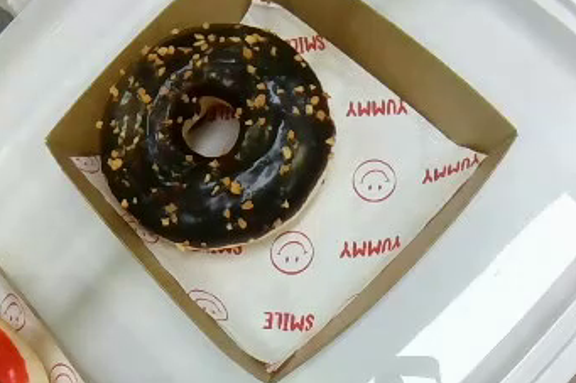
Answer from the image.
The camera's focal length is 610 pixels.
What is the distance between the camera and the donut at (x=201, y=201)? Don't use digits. two hundred twenty-seven millimetres
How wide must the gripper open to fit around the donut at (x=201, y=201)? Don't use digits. ninety-two millimetres
